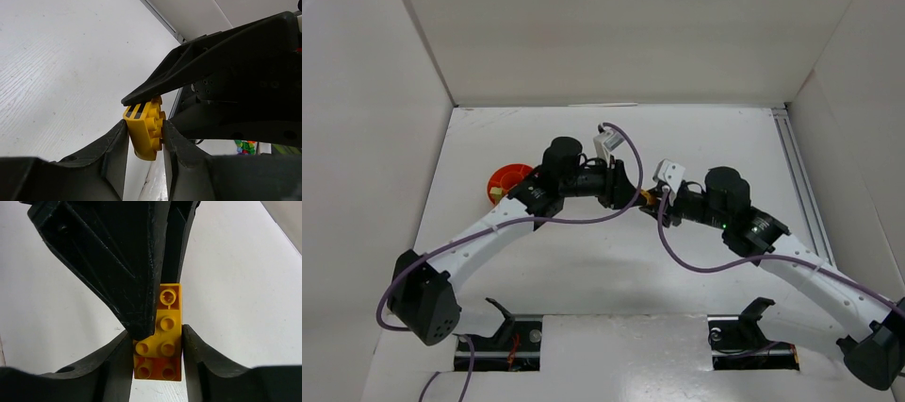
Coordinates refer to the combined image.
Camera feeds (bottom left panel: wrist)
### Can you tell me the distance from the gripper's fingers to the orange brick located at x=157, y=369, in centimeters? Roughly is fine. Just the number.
3

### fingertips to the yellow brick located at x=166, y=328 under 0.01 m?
no

